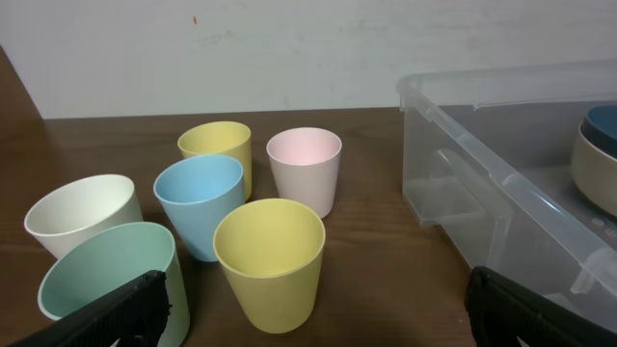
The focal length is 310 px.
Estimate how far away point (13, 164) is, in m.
0.468
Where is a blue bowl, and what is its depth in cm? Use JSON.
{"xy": [599, 126], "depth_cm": 29.3}
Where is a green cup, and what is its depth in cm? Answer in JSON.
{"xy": [131, 250], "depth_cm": 23.3}
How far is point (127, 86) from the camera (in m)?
0.567
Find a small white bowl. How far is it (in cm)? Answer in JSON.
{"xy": [594, 164], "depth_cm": 29.8}
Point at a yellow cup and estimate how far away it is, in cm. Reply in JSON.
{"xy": [271, 232], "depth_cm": 25.3}
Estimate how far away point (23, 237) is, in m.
0.337
